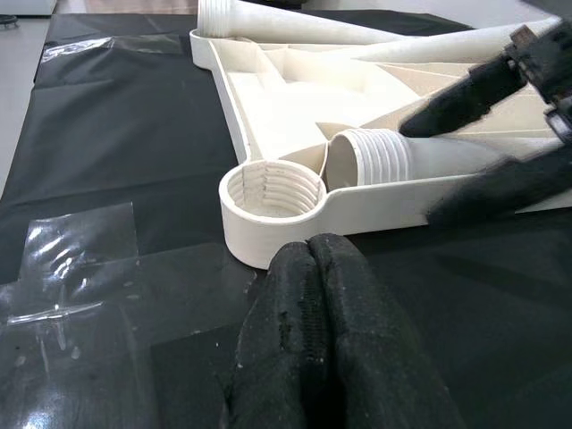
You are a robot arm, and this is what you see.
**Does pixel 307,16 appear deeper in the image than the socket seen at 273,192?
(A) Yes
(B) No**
A

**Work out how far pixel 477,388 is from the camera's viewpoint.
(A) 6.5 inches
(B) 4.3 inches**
A

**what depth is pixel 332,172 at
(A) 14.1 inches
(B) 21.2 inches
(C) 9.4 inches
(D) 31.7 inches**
C

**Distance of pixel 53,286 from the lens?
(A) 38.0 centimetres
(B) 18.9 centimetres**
B

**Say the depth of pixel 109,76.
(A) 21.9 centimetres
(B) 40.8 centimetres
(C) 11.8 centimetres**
B

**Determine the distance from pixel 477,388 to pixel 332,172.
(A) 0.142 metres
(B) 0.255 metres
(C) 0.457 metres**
A

